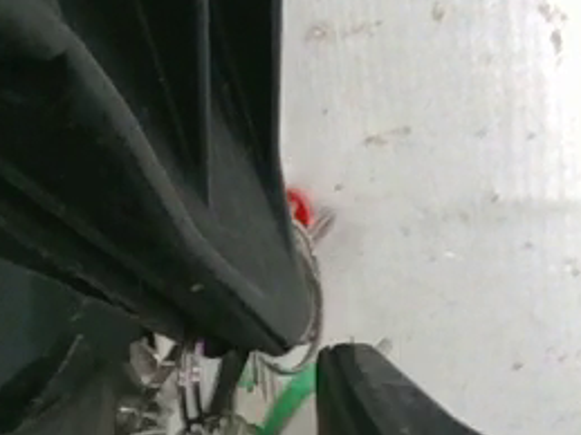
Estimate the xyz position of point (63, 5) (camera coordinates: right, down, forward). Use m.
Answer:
(-0.024, -0.022, 0.102)

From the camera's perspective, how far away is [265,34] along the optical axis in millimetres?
138

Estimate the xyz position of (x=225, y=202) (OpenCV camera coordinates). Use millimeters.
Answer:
(-9, -2, 128)

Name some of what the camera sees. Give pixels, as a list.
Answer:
- keys [277,409]

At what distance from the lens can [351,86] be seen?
0.297 meters

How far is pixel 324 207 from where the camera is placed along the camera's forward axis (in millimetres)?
302

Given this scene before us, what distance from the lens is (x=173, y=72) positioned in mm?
119

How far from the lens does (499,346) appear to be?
0.298 m

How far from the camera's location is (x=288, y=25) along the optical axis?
298mm

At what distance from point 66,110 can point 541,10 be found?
8.86 inches

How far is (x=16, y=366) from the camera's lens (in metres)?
0.320

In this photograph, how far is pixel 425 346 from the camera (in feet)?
0.988
